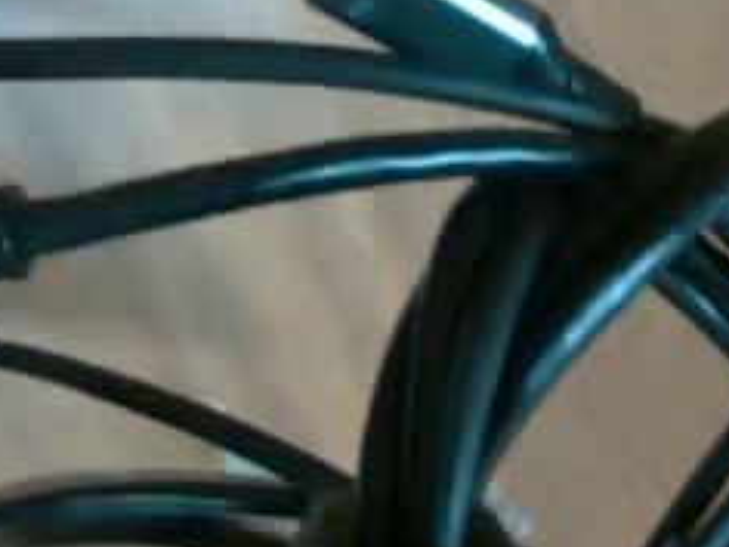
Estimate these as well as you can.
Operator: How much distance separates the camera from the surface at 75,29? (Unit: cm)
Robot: 25.6 centimetres.
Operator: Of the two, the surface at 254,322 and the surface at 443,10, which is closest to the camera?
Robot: The surface at 443,10.
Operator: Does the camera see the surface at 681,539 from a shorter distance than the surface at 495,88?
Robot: No.
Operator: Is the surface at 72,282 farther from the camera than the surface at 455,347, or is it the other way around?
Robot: The surface at 72,282, I'd say.
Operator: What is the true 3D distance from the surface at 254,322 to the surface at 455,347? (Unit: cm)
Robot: About 23.0 centimetres apart.
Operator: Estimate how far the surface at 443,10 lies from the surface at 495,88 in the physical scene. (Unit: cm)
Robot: My estimate is 0.9 centimetres.
